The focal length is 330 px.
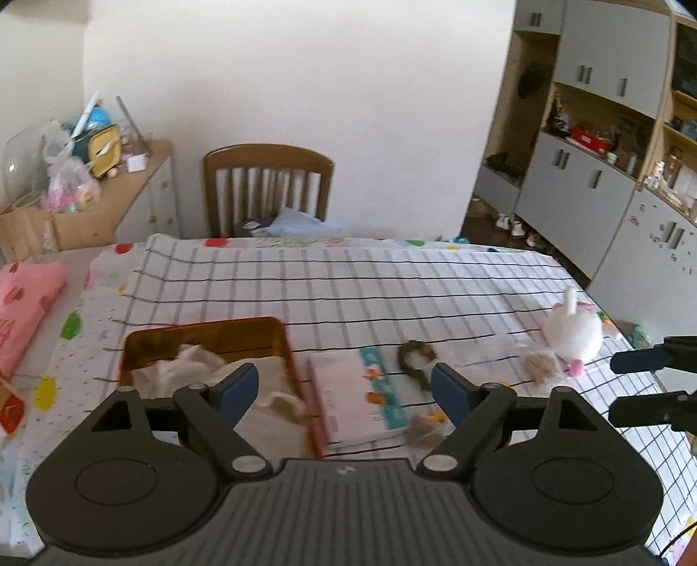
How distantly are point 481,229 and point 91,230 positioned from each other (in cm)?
268.8

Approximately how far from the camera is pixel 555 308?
1.465 feet

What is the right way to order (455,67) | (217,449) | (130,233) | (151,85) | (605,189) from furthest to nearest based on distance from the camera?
(605,189) > (455,67) > (151,85) > (130,233) > (217,449)

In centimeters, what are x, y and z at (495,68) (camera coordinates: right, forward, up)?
(62.9, 102.2, 92.8)

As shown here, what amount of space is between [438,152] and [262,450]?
4.299 feet

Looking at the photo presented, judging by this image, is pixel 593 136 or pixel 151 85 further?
pixel 593 136

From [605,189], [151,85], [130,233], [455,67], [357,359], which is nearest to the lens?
[357,359]

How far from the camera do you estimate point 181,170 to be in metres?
1.027

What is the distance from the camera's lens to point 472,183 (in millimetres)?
1377

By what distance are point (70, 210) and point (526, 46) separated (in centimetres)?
357.8

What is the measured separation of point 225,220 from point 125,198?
542mm

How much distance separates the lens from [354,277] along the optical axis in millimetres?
531

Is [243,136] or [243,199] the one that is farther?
[243,199]

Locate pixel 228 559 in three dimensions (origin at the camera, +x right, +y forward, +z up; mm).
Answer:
(-17, 33, -39)

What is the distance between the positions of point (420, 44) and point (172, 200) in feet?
3.493

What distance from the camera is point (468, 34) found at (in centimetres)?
91.1

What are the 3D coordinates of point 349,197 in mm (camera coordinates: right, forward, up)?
(19, 1283, 374)

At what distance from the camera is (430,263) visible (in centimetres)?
59.5

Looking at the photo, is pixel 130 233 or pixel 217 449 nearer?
pixel 217 449

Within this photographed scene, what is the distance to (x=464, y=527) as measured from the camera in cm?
4.0

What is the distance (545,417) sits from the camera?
0.071 meters

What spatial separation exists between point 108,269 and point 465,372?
22.75 inches

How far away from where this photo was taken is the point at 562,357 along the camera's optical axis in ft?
1.381
